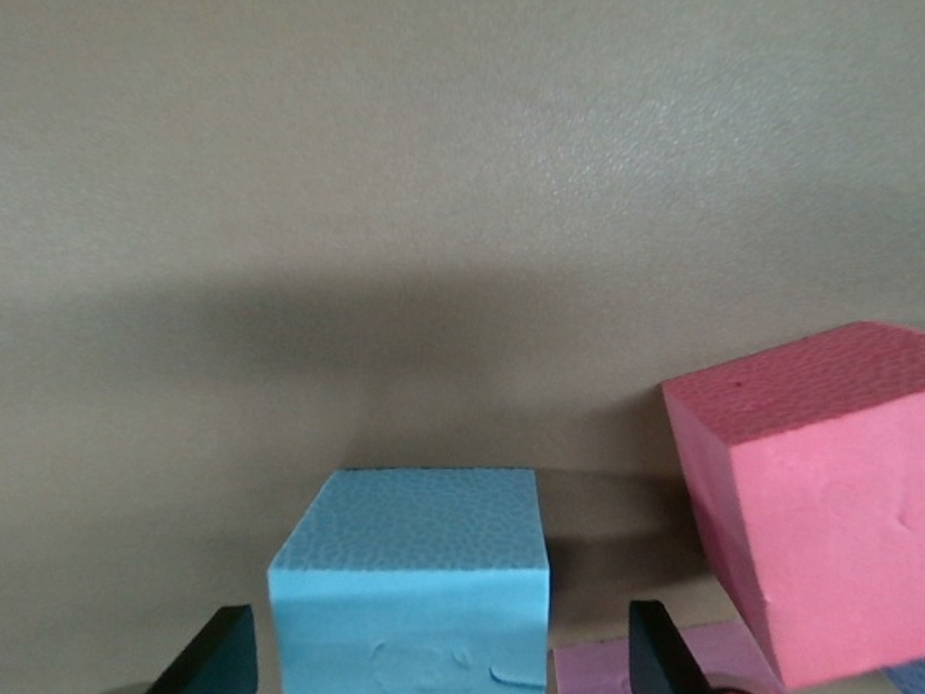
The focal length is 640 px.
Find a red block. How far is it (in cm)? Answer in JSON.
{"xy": [840, 496], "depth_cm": 12.5}
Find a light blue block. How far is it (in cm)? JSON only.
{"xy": [409, 625], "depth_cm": 13.1}
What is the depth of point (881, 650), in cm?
13.3
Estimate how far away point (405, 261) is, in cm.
17.0
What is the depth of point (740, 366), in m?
0.169
